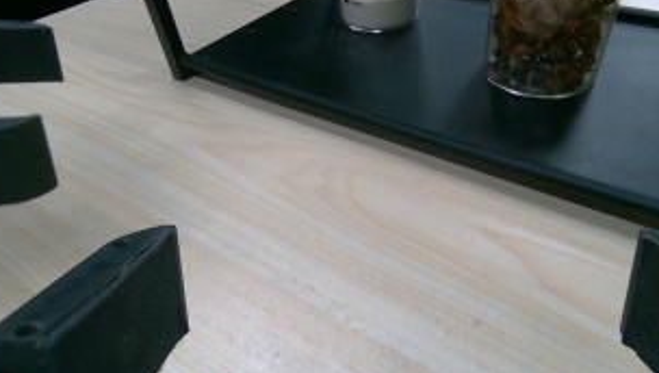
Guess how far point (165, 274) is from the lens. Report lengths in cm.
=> The depth is 8.6 cm.
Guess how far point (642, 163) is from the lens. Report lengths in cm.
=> The depth is 20.9 cm.
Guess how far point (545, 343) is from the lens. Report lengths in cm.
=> The depth is 15.5 cm.
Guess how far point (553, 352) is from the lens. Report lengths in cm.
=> The depth is 15.2 cm.
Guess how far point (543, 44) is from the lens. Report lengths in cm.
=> The depth is 23.9 cm.
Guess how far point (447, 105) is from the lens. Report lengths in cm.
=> The depth is 26.0 cm.
